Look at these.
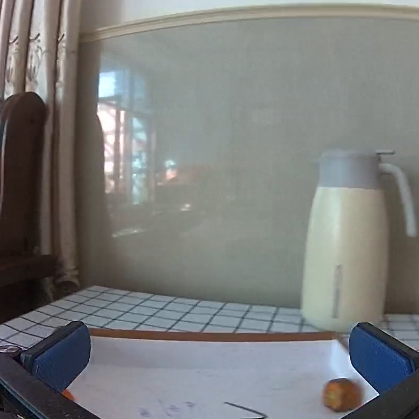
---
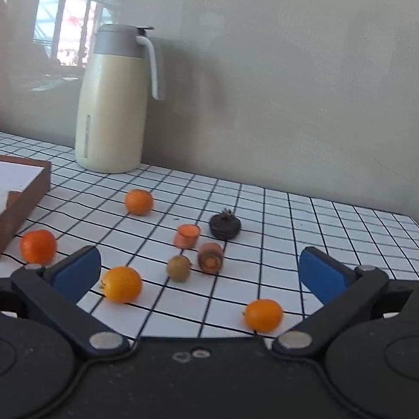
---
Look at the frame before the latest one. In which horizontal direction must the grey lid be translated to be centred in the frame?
left
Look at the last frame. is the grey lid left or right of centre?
left
